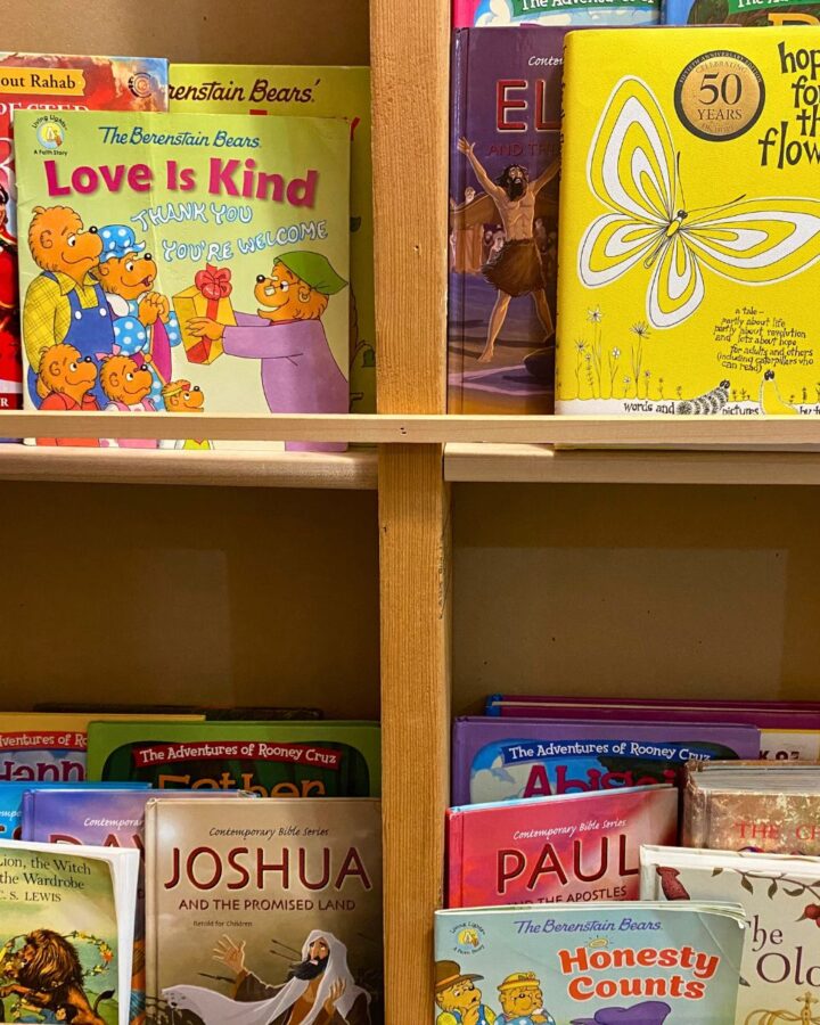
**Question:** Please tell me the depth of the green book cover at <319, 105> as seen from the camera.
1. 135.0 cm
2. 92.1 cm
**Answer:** 2.

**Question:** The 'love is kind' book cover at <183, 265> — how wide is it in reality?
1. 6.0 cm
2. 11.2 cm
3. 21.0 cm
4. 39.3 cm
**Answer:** 3.

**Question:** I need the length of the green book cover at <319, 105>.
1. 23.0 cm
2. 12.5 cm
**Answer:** 1.

